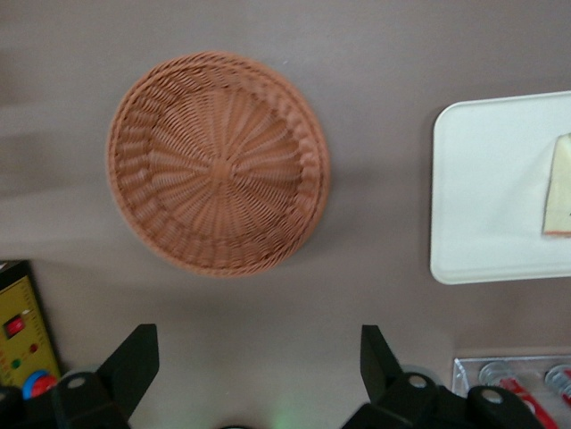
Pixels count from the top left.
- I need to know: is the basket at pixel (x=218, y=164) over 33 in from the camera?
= No.
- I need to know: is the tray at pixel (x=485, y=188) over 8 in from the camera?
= Yes.
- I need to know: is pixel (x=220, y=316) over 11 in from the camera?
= Yes.
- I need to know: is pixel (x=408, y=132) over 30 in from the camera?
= No.
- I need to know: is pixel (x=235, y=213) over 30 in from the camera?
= No.
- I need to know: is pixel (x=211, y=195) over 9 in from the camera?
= Yes.
